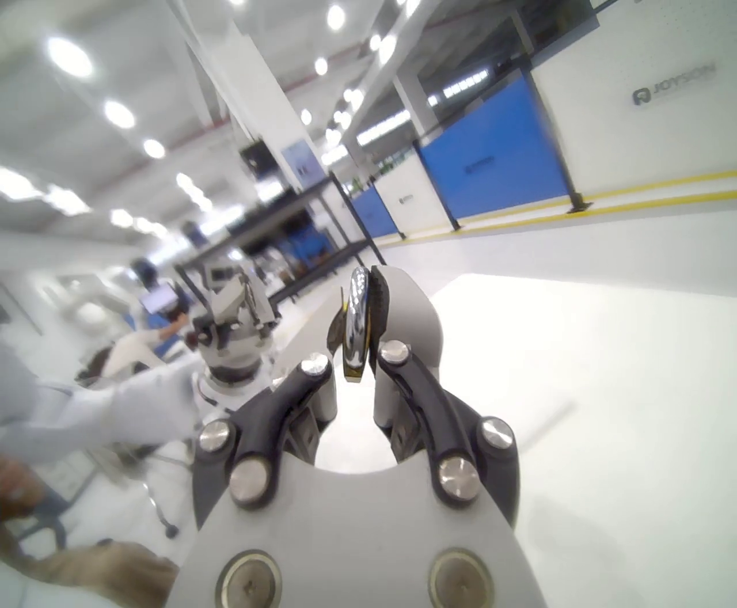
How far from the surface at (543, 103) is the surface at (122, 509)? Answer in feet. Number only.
14
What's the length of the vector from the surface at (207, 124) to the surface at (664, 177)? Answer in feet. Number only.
17
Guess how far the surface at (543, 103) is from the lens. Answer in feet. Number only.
6
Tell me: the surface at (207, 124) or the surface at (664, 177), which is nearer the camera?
surface at (664, 177)
